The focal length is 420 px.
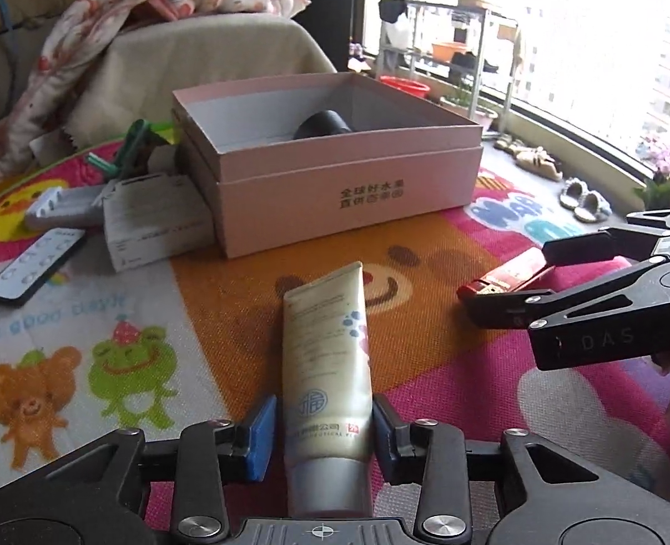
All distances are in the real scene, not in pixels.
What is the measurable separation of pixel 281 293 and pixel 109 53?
1.266 ft

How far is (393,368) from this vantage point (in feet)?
0.609

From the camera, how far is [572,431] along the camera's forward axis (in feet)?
0.513

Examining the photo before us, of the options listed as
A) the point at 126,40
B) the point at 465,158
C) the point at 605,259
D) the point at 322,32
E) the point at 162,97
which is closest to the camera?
the point at 605,259

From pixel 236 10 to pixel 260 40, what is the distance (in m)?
0.100

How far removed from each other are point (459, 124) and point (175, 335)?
10.00 inches

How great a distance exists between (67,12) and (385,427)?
24.51 inches

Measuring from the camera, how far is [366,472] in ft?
0.376

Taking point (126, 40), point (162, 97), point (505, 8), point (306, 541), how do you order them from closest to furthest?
1. point (306, 541)
2. point (126, 40)
3. point (162, 97)
4. point (505, 8)

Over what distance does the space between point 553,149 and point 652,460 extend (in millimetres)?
2170

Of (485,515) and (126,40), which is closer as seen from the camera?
(485,515)

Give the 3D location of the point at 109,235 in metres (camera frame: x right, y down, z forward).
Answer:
(-0.132, -0.024, 0.219)

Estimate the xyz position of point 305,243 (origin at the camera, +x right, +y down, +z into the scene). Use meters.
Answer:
(-0.018, -0.018, 0.261)

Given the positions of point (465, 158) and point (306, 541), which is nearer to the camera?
point (306, 541)

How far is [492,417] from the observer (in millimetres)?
164

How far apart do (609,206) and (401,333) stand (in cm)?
182.7

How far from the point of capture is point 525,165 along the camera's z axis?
1894 millimetres

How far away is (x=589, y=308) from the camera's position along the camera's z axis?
0.444 feet

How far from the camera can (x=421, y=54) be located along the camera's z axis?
224.6 centimetres

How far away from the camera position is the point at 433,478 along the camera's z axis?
0.074m

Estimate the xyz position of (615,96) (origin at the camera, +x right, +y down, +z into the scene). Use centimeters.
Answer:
(149.3, -96.5, 169.9)

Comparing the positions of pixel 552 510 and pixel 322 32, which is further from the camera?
pixel 322 32

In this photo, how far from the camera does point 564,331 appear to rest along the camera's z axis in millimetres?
132
